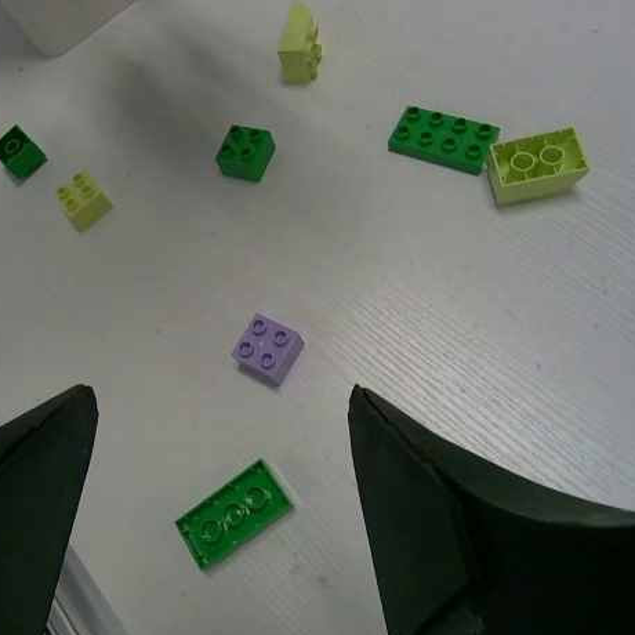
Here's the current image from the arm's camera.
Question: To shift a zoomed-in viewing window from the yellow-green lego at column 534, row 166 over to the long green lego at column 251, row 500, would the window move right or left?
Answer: Left

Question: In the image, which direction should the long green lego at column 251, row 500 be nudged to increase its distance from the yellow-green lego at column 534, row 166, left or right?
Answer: Left

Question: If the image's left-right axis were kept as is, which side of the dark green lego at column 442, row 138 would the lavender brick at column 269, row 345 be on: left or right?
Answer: Left

